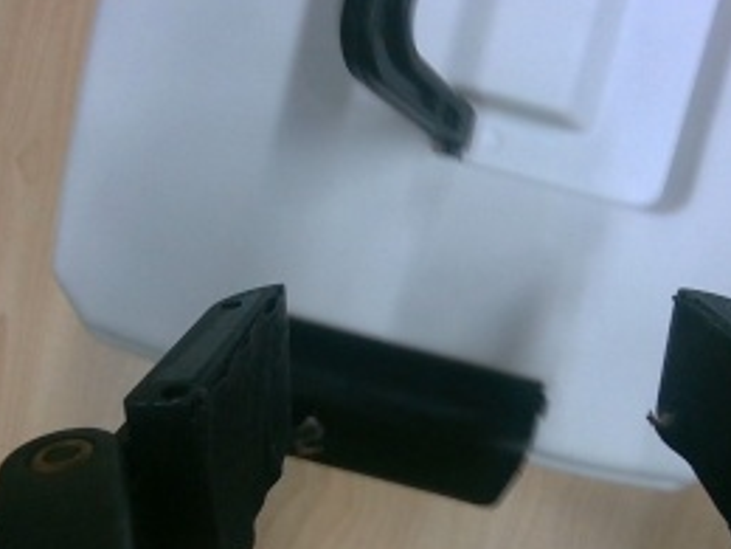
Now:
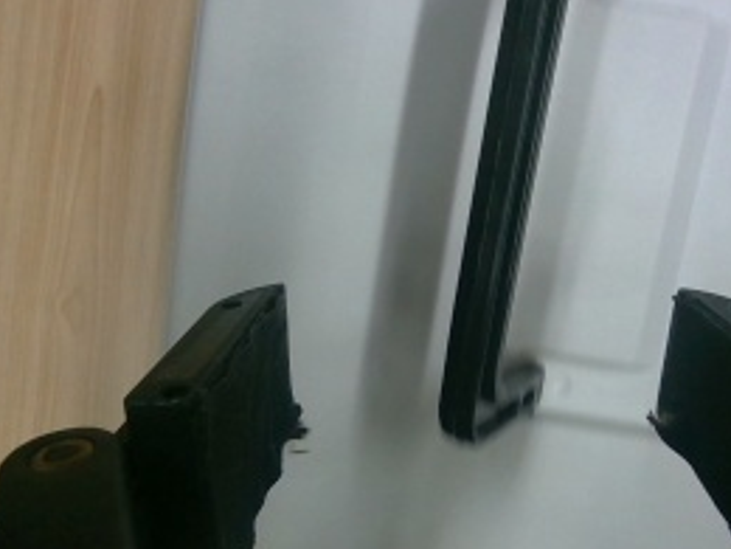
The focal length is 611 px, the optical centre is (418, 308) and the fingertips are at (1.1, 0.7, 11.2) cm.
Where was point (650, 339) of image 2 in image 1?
[584, 96]
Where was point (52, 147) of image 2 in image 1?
out of view
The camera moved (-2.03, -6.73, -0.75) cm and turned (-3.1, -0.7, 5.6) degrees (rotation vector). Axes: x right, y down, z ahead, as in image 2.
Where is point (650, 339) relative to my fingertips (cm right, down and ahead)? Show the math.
Match in image 1: (584, 96)
Lens distortion: small
Without the rotation = (584, 96) rotated by (3.1, 0.7, -5.6) degrees = (572, 41)
Parallax in y = 41 - 339 = -298 px
Pixels from centre = 41 - 308 = -267 px
Depth = (focal length * move down - pixels from centre * move ahead) / parallax = (611 * (-6.73) - (-267) * (-0.75)) / (-298) = (-4112.03 - 200.25) / (-298) = -4312.28 / (-298) = 14.5 cm
Right of the camera = (x - centre x) * depth / focal length = (650 - 418) * 14.5 / 611 = 5.5 cm
Down from the camera = (y - centre y) * depth / focal length = (339 - 308) * 14.5 / 611 = 0.7 cm
From the fingertips = (right, down, depth) - fingertips = (5.5, 0.7, 14.5) - (1.1, 0.7, 11.2) = (4.4, 0.0, 3.3) cm
Is that point where the fingertips would close? no
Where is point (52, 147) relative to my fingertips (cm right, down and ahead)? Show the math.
Match in image 1: out of view, so can't triangulate
Depth by eye ≈ 27.7 cm
Right of the camera ≈ -16.8 cm
Down from the camera ≈ -7.4 cm
From the fingertips = (right, down, depth) - fingertips = (-16.8, -7.4, 27.7) - (1.1, 0.7, 11.2) = (-17.9, -8.1, 16.5) cm
Is that point where the fingertips would close? no
